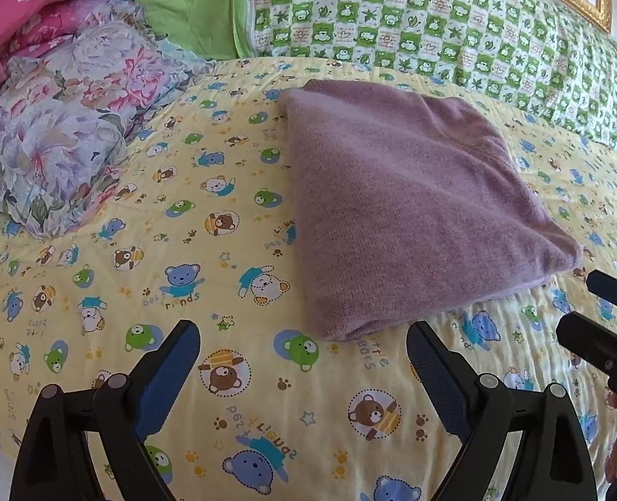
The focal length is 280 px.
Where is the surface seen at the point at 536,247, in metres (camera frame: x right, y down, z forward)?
(0.167, -0.001, 0.153)

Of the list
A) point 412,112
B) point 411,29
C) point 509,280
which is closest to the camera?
point 509,280

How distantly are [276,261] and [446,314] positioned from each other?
5.32 inches

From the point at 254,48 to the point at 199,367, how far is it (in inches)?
21.29

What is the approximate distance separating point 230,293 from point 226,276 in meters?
0.02

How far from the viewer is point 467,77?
1.319ft

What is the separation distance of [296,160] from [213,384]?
0.17 metres

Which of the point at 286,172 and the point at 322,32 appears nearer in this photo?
the point at 286,172

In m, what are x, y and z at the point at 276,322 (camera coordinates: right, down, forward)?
(-0.021, 0.047, 0.176)

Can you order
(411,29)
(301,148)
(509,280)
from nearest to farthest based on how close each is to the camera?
(509,280) → (301,148) → (411,29)

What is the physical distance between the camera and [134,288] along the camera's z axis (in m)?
0.18

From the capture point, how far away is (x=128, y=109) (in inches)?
12.21

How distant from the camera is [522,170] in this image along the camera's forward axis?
1.058 feet

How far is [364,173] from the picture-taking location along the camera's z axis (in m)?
0.19

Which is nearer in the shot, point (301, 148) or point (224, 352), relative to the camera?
point (224, 352)

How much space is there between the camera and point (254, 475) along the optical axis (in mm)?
111

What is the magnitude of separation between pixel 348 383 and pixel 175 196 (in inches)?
9.25

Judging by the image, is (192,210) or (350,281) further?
(192,210)

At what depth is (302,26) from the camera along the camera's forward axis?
38.7 cm

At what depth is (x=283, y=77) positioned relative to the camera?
394 mm

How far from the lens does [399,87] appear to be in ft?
1.29

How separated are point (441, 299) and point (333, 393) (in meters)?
0.08

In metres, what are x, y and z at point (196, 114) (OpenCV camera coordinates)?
(-0.163, -0.199, 0.348)
